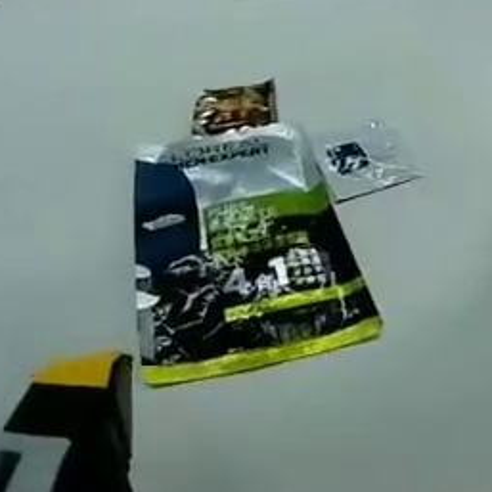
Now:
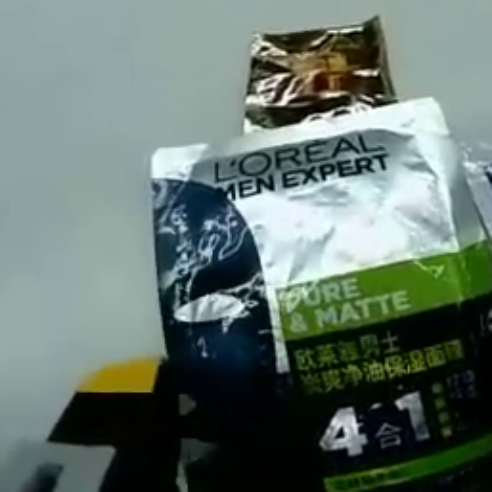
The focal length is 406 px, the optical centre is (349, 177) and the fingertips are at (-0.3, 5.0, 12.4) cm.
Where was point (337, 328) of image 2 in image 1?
[236, 225]
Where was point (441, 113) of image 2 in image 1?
[303, 127]
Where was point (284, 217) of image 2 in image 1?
[210, 176]
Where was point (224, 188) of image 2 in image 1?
[177, 164]
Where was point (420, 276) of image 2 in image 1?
[283, 200]
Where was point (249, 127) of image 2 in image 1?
[193, 135]
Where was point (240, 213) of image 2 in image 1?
[185, 175]
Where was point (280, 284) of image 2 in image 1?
[205, 205]
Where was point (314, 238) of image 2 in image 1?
[226, 184]
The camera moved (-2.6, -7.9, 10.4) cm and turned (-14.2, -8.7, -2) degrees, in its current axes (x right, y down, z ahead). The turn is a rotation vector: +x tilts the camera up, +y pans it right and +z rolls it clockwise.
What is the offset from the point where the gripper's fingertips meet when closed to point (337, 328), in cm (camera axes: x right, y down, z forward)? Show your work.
In image 1: (236, 225)
Lens distortion: small
With the camera's turn undone = (236, 225) rotated by (14.2, 8.7, 2) degrees = (300, 121)
Disparity in y = 121 - 328 = -207 px
Pixels from centre = 121 - 177 = -56 px
Depth = (focal length × move down - pixels from centre × move ahead) / disparity = (406 × (-7.9) - (-56) × 10.4) / (-207) = (-3207.4 - (-582.4)) / (-207) = -2625 / (-207) = 12.7 cm
Right of the camera ≈ -0.4 cm
Down from the camera ≈ 5.0 cm
Offset = (right, down, depth) - fingertips = (-0.4, 5.0, 12.7) - (-0.3, 5.0, 12.4) = (-0.1, 0.0, 0.3) cm
Would closing now pinch that exact spot? yes
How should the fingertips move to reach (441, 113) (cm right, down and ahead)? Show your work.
In image 1: (303, 127)
Lens distortion: small
With the camera's turn undone = (303, 127) rotated by (14.2, 8.7, 2) degrees = (368, 19)
Disparity in y = 19 - 113 = -94 px
Pixels from centre = 19 - 177 = -158 px
Depth = (focal length × move down - pixels from centre × move ahead) / disparity = (406 × (-7.9) - (-158) × 10.4) / (-94) = (-3207.4 - (-1643.2)) / (-94) = -1564.2 / (-94) = 16.6 cm
Right of the camera = (x - centre x) × depth / focal length = (441 - 349) × 16.6 / 406 = 3.8 cm
Down from the camera = (y - centre y) × depth / focal length = (113 - 177) × 16.6 / 406 = -2.6 cm
Offset = (right, down, depth) - fingertips = (3.8, -2.6, 16.6) - (-0.3, 5.0, 12.4) = (4.1, -7.6, 4.2) cm
Would closing now pinch that exact spot? no
